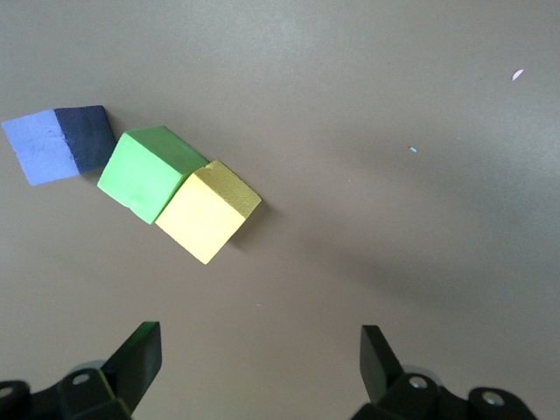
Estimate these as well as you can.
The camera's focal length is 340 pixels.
Suppose the robot spins its wrist half a turn around the camera's viewing axis. Would the blue cube at column 59, row 143 then appear right or left of the yellow block at column 211, row 206?
Answer: right
If one person said the blue cube at column 59, row 143 is left of the green cube at column 150, row 164 and another said the green cube at column 150, row 164 is left of the blue cube at column 59, row 143, which claim would be right, the second claim or the first claim?
Answer: the first claim
